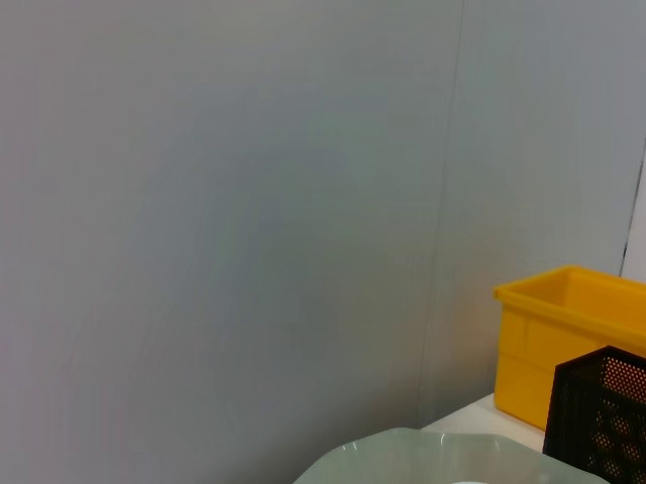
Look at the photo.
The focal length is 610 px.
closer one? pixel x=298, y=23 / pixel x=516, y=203 Pixel x=298, y=23.
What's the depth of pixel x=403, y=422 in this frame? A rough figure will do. 60 cm.
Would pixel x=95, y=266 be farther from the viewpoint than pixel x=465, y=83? No.
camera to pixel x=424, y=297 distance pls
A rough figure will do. 57 cm.
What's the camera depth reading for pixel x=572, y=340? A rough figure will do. 50 cm.
